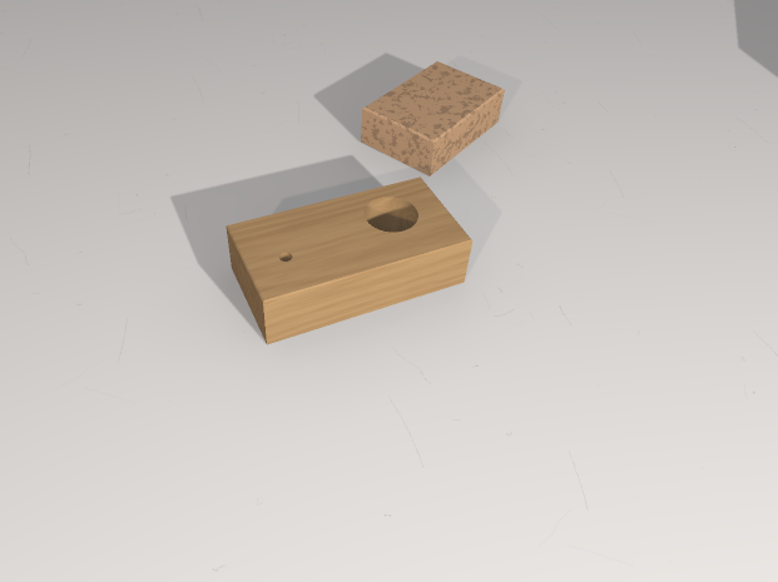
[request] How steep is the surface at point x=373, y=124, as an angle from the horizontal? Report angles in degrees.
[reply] 90
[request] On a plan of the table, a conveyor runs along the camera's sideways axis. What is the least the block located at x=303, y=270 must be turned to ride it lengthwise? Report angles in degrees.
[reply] 26
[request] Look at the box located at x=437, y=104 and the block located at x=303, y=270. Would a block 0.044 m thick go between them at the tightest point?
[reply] No.
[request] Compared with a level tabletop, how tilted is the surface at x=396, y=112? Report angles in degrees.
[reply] 0
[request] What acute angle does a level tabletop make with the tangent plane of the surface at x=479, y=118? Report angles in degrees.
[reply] 89
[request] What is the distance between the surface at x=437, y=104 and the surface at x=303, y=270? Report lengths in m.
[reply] 0.124
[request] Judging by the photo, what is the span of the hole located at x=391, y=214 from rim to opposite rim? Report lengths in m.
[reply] 0.020
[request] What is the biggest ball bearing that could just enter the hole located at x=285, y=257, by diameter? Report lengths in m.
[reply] 0.005
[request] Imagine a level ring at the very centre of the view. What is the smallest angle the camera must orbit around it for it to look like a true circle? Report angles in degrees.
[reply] 44
